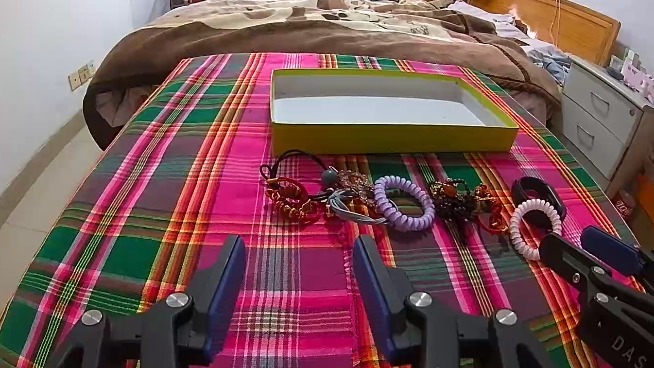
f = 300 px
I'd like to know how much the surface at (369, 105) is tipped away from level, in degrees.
1
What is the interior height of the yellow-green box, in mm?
32
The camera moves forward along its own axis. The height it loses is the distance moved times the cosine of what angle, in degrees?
50
